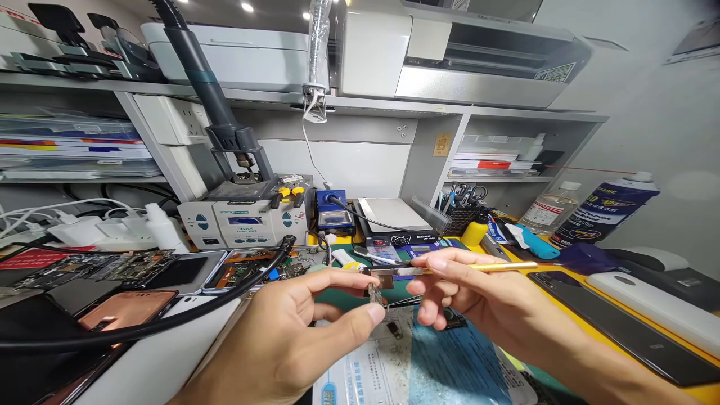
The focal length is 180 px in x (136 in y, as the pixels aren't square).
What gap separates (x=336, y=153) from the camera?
1.948 ft

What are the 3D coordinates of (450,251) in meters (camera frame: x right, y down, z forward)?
(0.091, 0.063, 0.175)

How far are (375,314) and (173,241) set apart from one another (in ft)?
1.281

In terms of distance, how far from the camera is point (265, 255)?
0.337 metres

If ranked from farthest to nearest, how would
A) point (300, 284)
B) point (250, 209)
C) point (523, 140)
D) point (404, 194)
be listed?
point (404, 194) → point (523, 140) → point (250, 209) → point (300, 284)

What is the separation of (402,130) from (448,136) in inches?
6.36

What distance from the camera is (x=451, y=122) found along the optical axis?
1.160 feet

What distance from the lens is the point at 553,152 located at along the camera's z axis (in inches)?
17.71

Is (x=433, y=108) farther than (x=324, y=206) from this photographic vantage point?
No

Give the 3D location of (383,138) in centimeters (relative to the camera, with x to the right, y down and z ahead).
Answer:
(7.4, -23.8, 50.4)

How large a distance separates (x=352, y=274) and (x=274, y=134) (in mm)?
439

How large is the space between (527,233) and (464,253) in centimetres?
35.4

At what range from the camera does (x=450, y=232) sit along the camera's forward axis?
1.396 feet

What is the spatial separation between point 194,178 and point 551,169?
0.817 metres

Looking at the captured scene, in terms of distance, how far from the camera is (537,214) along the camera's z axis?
448mm

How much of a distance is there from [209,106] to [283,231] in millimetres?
265

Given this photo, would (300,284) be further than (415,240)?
No

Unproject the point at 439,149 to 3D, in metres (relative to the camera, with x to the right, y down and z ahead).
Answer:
(0.181, -0.154, 0.397)

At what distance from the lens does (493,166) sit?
395 millimetres

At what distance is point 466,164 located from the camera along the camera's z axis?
15.26 inches

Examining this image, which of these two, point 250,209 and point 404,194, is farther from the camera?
point 404,194

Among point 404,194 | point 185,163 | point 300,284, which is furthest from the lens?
point 404,194

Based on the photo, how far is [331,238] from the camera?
1.283ft
